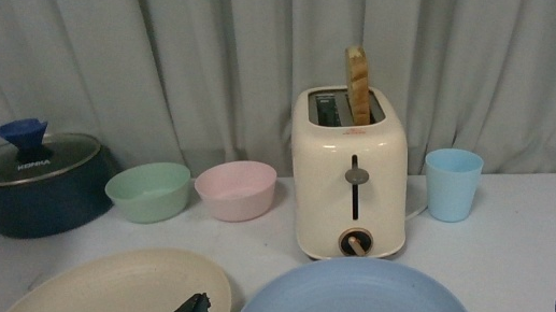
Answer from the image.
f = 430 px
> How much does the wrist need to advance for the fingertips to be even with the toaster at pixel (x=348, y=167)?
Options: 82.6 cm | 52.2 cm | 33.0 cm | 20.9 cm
33.0 cm
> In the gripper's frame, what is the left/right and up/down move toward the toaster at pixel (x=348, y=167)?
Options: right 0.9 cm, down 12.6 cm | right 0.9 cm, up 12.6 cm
right 0.9 cm, down 12.6 cm
